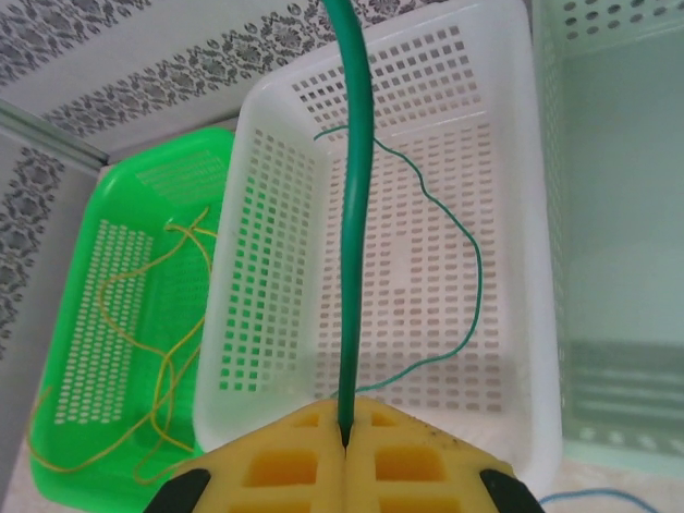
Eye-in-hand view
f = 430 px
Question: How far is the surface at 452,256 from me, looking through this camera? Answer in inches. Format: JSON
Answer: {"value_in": 14.7}

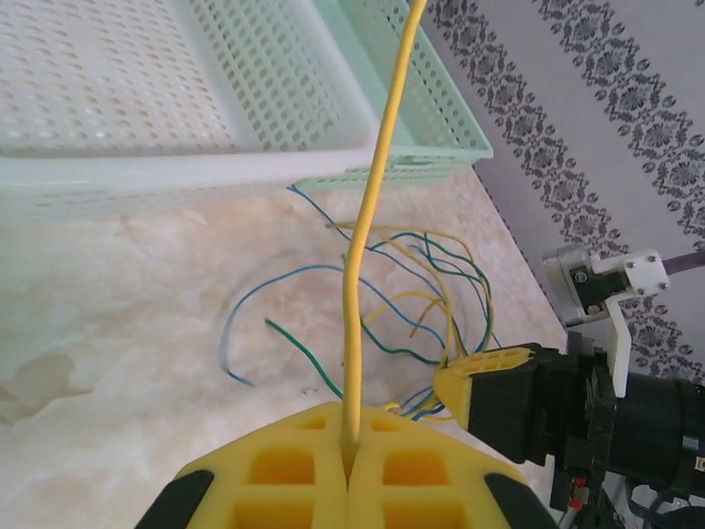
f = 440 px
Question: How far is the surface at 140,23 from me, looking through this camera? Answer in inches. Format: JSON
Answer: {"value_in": 13.8}

